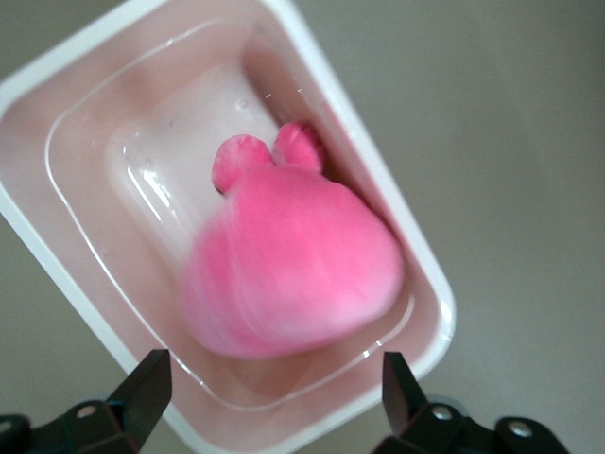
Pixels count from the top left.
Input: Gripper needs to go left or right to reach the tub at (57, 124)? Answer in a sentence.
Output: In this image, the tub at (57, 124) sits on the gripper's left.
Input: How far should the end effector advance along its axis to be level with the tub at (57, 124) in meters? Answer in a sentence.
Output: Ignoring sideways offset, the tub at (57, 124) is ahead of the fingertips along the gripper's axis by 0.157 metres.
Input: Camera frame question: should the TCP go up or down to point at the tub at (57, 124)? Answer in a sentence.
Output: The gripper, to aim squarely at the tub at (57, 124), must move in the image up.
